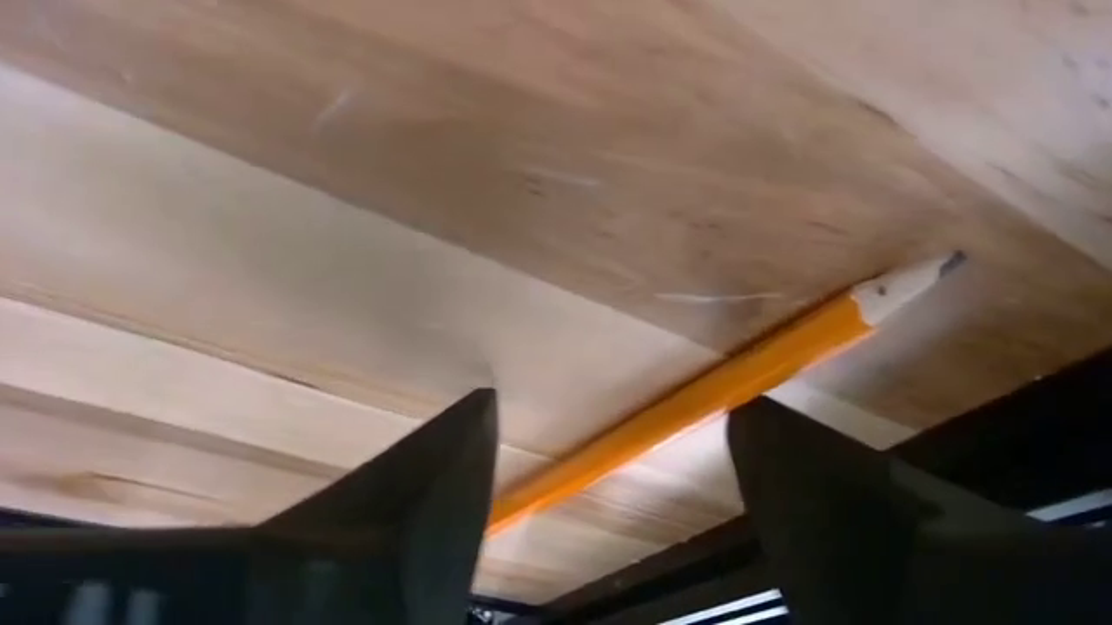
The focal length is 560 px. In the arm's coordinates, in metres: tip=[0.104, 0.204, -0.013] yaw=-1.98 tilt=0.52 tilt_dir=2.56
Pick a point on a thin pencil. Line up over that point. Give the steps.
Thin pencil: pixel (730, 391)
Where the gripper would land: (621, 388)
Gap right in the image ≈ 0.020 m
Gap up in the image ≈ 0.007 m
Image right, in the arm's axes = (cos(yaw), sin(yaw)) = (cos(-1.98), sin(-1.98)) = (-0.398, -0.917)
Image up, in the arm's axes = (-sin(yaw), cos(yaw)) = (0.917, -0.398)
Move = gap right × image right + gap up × image up = 0.020 × (-0.398, -0.917) + 0.007 × (0.917, -0.398) = (-0.002, -0.021) m
Goal = tip + move = (0.104, 0.204) + (-0.002, -0.021) = (0.102, 0.183) m
Length of the move = √((-0.002)² + (-0.021)²) = 0.021 m
Lined up already (within 0.02 m)? 0.021 ≥ 0.02, so no
